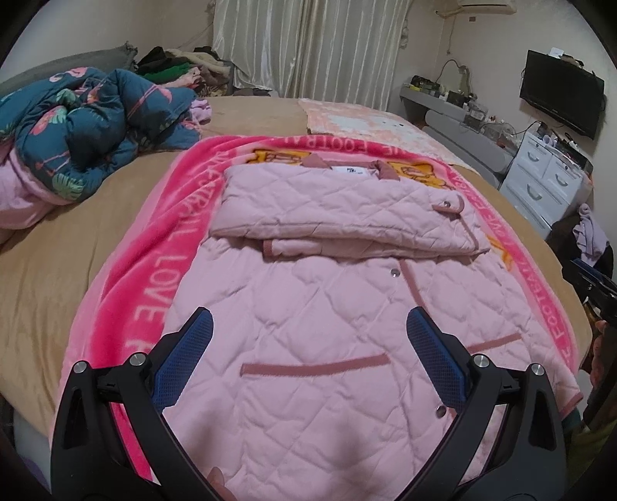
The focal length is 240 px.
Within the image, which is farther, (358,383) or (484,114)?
(484,114)

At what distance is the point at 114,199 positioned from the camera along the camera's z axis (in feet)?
1.437

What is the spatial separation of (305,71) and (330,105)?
3.913 feet

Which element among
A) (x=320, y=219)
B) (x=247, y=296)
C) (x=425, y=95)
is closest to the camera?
(x=247, y=296)

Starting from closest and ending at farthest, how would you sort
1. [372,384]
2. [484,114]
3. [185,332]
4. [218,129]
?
[185,332]
[372,384]
[218,129]
[484,114]

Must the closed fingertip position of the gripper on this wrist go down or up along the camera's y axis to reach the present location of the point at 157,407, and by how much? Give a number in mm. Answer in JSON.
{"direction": "down", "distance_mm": 17}

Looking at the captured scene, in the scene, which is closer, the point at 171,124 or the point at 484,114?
the point at 171,124

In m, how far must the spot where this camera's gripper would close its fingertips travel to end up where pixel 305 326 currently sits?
0.118

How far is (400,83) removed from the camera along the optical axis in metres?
2.301

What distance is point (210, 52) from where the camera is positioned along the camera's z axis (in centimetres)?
175.0

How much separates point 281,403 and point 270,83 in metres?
2.856

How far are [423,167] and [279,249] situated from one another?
0.622 meters

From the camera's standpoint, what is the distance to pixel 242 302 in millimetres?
252

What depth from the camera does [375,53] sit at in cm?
199.5

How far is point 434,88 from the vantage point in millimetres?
2128

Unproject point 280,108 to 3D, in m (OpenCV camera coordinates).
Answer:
(-0.156, -0.768, 1.167)

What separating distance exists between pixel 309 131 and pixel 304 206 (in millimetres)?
627

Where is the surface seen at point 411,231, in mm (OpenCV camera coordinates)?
(153, -22, 331)

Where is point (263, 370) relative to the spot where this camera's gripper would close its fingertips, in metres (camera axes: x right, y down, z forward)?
(-0.041, 0.079, 0.062)

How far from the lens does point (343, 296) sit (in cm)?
27.6

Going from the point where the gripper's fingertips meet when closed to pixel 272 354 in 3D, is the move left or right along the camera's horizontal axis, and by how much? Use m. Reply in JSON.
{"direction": "left", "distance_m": 0.034}

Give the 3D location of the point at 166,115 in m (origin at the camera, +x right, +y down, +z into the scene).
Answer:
(-0.457, -0.422, 0.580)

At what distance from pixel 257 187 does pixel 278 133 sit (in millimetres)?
548

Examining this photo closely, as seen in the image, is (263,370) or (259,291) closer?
(263,370)

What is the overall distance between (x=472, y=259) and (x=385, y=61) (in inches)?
111.19

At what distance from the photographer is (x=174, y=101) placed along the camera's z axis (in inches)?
24.39

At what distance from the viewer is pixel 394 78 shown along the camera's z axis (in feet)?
7.386
